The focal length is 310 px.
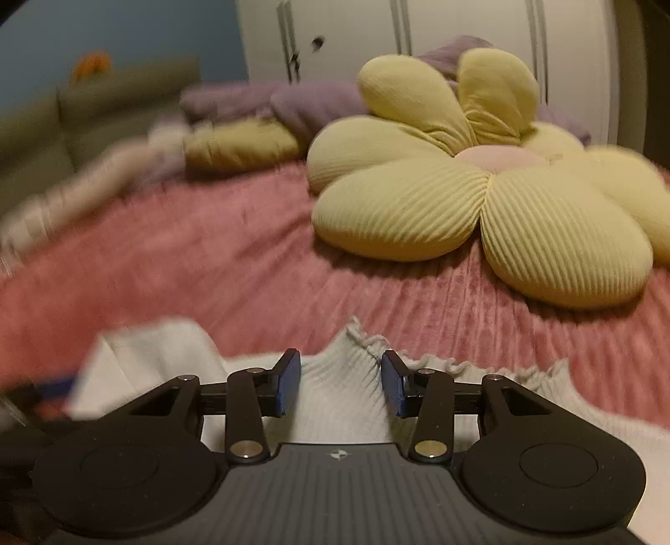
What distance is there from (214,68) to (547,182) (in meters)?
2.315

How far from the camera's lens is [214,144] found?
551mm

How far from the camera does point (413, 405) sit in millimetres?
92

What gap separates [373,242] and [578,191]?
177 millimetres

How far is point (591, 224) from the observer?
16.3 cm

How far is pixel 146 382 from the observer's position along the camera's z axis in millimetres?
135

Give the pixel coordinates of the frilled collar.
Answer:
[364,340]

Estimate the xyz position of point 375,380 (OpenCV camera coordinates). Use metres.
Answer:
(0.016, 0.043, 0.135)

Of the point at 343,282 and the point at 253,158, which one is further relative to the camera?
the point at 253,158

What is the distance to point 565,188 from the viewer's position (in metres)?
0.193

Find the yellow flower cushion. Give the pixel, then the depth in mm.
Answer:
(482, 197), 243 mm

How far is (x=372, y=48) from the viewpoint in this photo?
1.508 metres

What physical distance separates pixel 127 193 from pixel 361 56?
1.642m

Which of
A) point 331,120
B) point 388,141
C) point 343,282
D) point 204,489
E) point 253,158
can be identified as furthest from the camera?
point 253,158

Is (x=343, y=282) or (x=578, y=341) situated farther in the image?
(x=343, y=282)

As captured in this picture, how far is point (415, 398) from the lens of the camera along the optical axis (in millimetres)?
92

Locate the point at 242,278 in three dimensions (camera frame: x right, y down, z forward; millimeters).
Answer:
(-85, -4, 268)

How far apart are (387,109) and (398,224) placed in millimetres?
255

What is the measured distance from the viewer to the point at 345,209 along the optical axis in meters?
0.253
